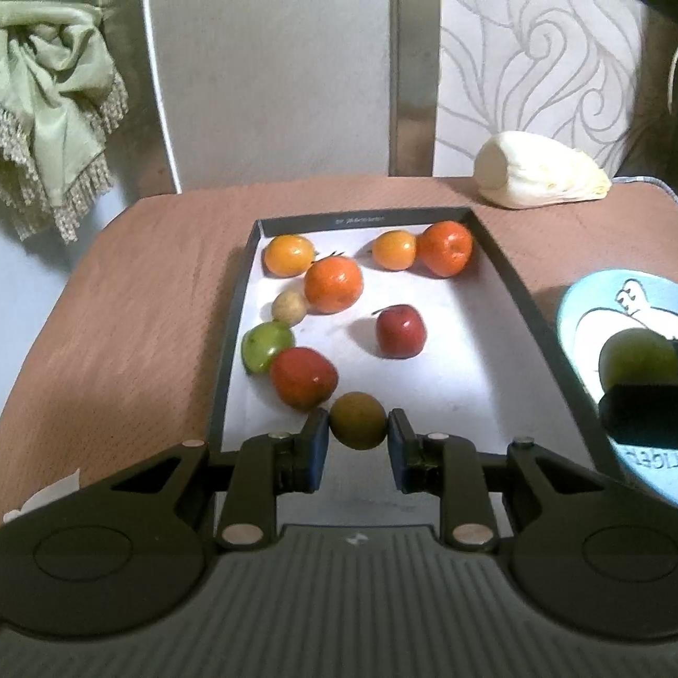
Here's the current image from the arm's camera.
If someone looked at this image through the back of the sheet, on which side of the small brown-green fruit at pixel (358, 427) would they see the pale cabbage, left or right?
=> left
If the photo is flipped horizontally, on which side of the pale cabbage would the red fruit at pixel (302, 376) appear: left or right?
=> right
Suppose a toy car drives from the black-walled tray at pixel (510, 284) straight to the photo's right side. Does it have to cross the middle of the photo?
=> no
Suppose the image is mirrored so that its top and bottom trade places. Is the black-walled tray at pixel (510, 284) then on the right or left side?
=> right
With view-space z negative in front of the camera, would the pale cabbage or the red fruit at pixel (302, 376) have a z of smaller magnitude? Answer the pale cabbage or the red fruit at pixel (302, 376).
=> the red fruit
